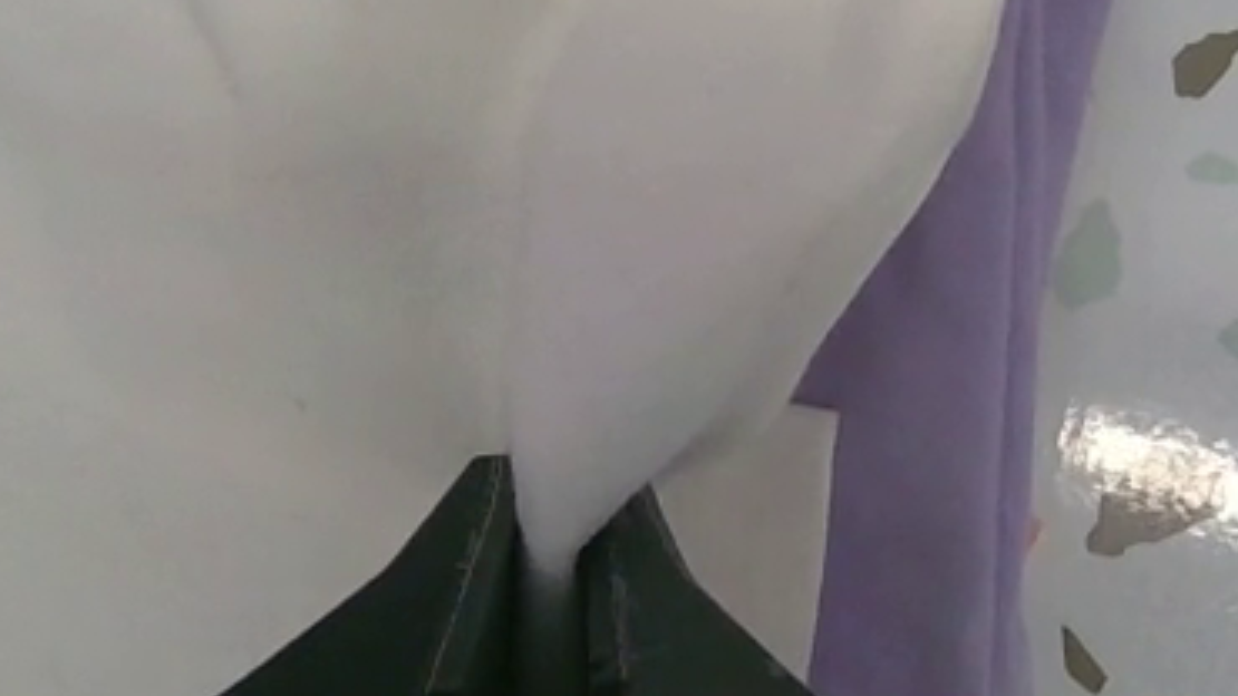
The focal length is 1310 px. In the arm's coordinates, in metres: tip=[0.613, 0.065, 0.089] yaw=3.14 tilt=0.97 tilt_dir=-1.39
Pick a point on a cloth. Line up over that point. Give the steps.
Cloth: pixel (92, 162)
Spot straight below the gripper: (558, 490)
Offset right in the image ≈ -0.065 m
Offset up in the image ≈ 0.041 m
Image right, in the arm's axes = (cos(yaw), sin(yaw)) = (cos(3.14), sin(3.14)) = (-1.000, 0.002)
Image up, in the arm's axes = (-sin(yaw), cos(yaw)) = (-0.002, -1.000)
Move = offset right × image right + offset up × image up = -0.065 × (-1.000, 0.002) + 0.041 × (-0.002, -1.000) = (0.065, -0.041) m
New position = tip + move = (0.613, 0.065) + (0.065, -0.041) = (0.678, 0.024) m
Distance to move = √(0.065² + (-0.041)²) = 0.077 m
Lined up before the move (within 0.02 m)? 0.077 ≥ 0.02, so no
